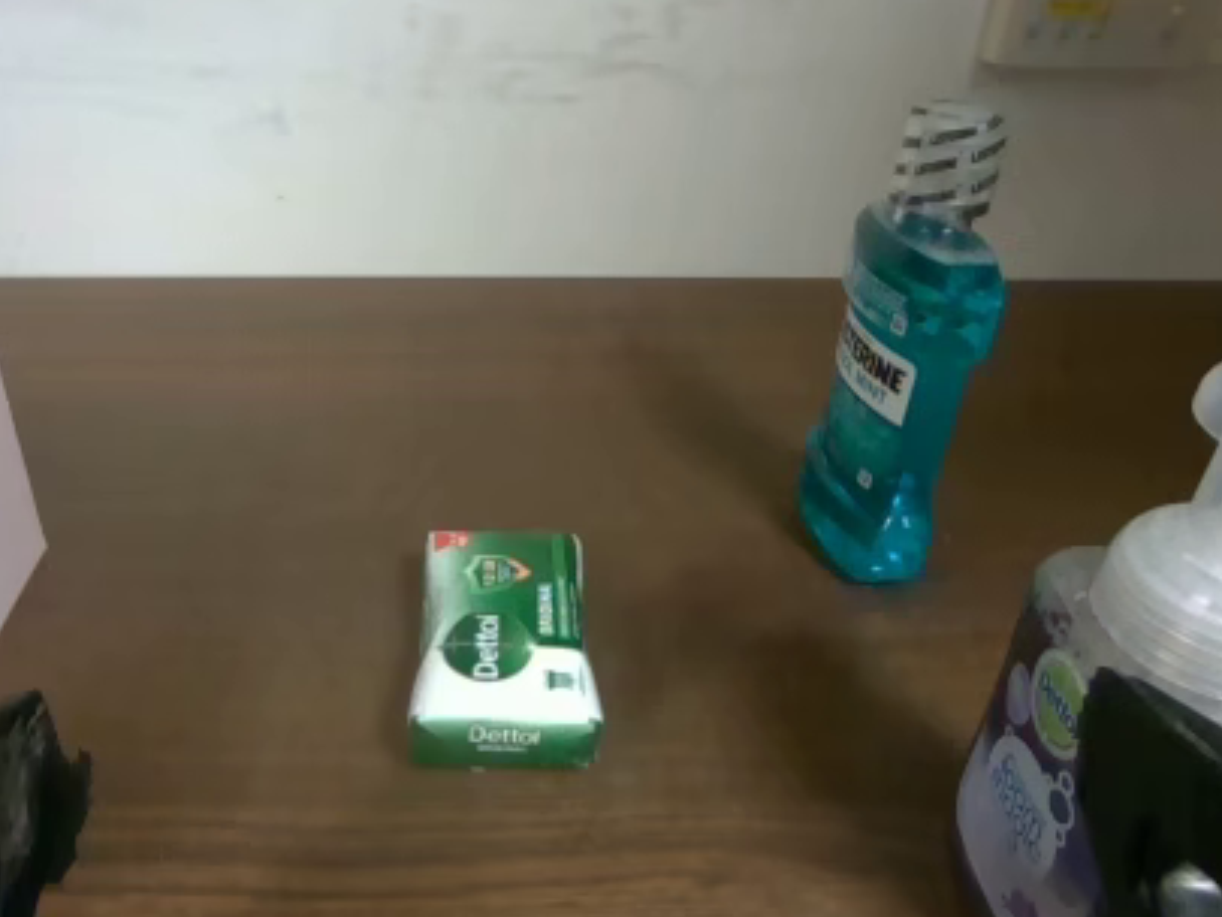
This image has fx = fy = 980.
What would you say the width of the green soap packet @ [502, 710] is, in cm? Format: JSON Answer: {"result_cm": 5.0}
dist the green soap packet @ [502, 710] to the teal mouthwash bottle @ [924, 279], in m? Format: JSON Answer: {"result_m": 0.196}
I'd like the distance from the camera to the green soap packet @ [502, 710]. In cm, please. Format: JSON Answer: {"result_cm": 28.5}
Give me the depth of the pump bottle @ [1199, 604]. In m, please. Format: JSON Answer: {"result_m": 0.193}
